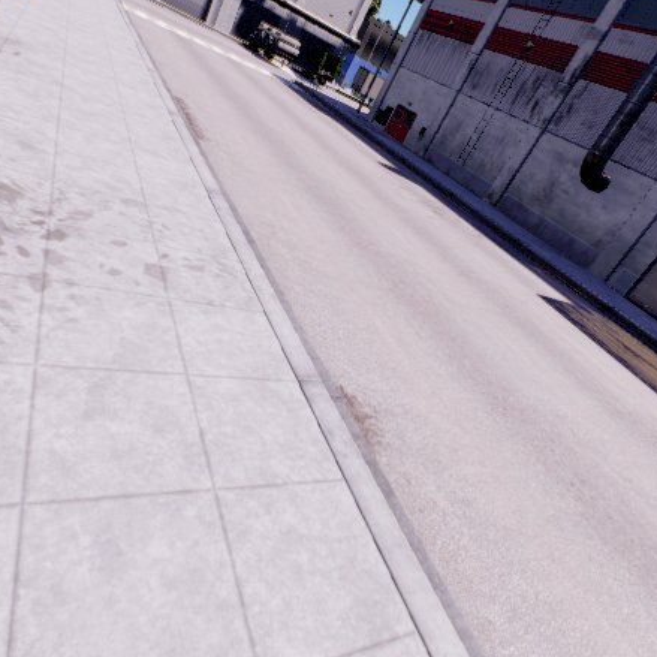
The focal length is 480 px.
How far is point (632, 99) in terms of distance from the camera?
20.1 m

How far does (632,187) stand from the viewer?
71.2 feet

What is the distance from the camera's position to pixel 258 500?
3.93 m

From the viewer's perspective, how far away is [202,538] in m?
3.48

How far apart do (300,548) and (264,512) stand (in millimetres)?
370

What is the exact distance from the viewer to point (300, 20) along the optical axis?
54289mm

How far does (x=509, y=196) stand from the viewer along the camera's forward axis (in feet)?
88.9

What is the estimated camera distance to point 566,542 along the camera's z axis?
576cm

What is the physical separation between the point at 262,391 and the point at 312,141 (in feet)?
56.7

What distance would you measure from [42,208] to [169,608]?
490cm

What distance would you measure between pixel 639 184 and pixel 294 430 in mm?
23531

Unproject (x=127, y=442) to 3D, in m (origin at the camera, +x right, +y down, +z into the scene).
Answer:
(-1.53, 0.84, 3.79)

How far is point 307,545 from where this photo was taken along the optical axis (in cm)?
382

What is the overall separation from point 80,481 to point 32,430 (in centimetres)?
53

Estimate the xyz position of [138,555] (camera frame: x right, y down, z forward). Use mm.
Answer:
(-1192, 1396, 3191)

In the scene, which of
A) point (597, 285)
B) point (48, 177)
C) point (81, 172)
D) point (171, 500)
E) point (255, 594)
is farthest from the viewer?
point (597, 285)

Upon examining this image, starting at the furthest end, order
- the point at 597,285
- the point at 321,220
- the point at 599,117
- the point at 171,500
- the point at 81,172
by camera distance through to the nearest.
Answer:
the point at 599,117, the point at 597,285, the point at 321,220, the point at 81,172, the point at 171,500

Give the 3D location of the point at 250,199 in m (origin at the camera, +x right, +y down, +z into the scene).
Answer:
(-1.72, -2.88, 10.29)

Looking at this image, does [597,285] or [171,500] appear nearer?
[171,500]

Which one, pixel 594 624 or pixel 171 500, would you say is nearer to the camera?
pixel 171 500

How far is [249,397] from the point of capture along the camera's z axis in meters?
4.81

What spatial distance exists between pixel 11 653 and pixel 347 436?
9.98ft

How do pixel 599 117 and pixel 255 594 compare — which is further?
pixel 599 117
